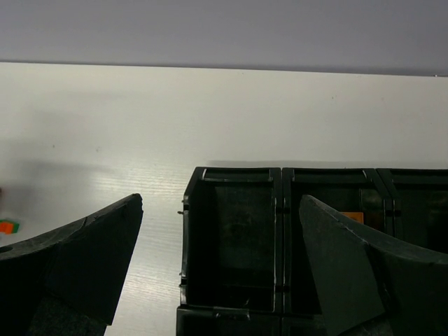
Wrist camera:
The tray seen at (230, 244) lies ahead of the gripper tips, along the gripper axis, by 3 inches.
